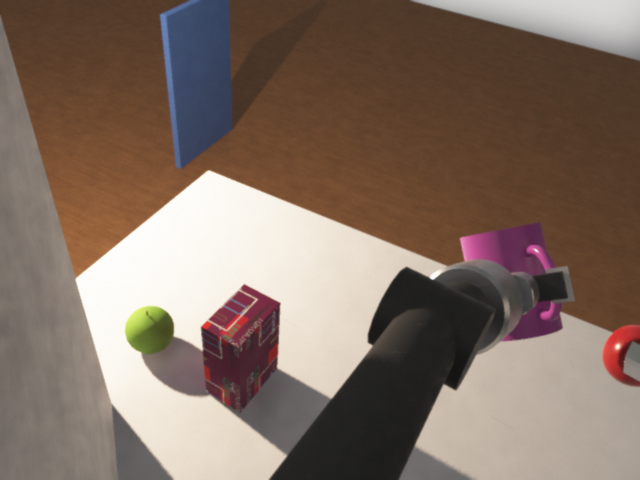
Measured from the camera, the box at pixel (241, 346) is 0.77m away.
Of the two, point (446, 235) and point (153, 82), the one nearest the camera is point (446, 235).
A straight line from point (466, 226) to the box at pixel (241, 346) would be 2.07m long.
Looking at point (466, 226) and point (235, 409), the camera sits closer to point (235, 409).
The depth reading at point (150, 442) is 0.83m.
